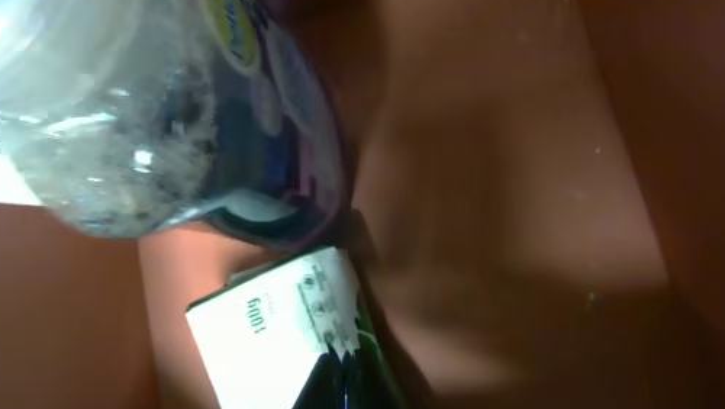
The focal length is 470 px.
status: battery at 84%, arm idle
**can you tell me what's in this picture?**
a blurry close-up of a see-through bottle-like container and a small white and green box on a reddish-brown surface, with dark gripper tips at the bottom edge.

**What's the camera depth reading for the container floor at (496, 176)? Answer in a sentence.**
The camera is 6.4 in from the container floor at (496, 176).

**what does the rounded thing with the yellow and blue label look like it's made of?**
it looks like clear, shiny plastic.

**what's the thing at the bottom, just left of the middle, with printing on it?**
a small white and green box

**Is pixel (505, 276) less than 10 in from the camera? Answer yes or no.**
Yes.

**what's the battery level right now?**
84%

